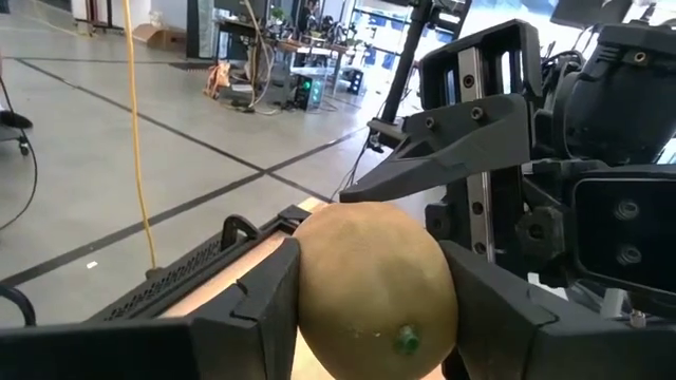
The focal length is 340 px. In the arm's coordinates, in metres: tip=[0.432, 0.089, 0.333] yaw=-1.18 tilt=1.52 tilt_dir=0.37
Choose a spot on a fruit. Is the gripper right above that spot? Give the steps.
Fruit: at (376, 291)
Spot straight below the gripper: (372, 253)
Offset right in the picture ≈ -0.003 m
Offset up in the picture ≈ -0.026 m
Picture right, in the arm's axes = (cos(yaw), sin(yaw)) = (cos(-1.18), sin(-1.18)) = (0.381, -0.925)
Picture up, in the arm's axes = (-sin(yaw), cos(yaw)) = (0.925, 0.381)
Move = offset right × picture right + offset up × picture up = -0.003 × (0.381, -0.925) + (-0.026) × (0.925, 0.381) = (-0.025, -0.007) m
Goal = tip + move = (0.432, 0.089) + (-0.025, -0.007) = (0.407, 0.082) m
Length of the move = √((-0.025)² + (-0.007)²) = 0.026 m
Lined up (within 0.02 m)? 0.026 ≥ 0.02, so no
